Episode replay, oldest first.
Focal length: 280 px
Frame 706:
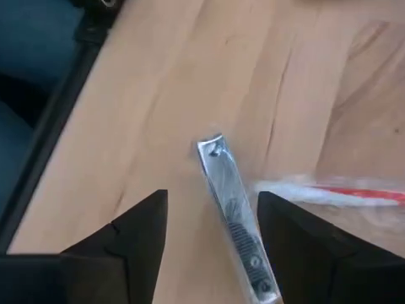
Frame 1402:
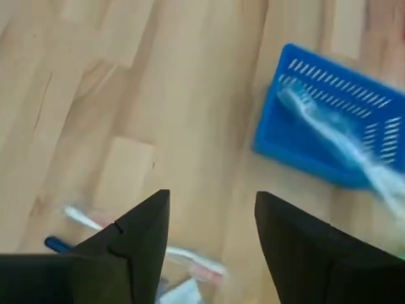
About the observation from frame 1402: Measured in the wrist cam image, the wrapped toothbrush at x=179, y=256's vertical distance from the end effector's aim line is 130 millimeters down.
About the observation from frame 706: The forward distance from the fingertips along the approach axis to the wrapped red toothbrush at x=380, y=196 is 15 millimeters.
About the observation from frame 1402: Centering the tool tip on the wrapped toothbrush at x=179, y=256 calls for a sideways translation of 24 millimeters to the left.
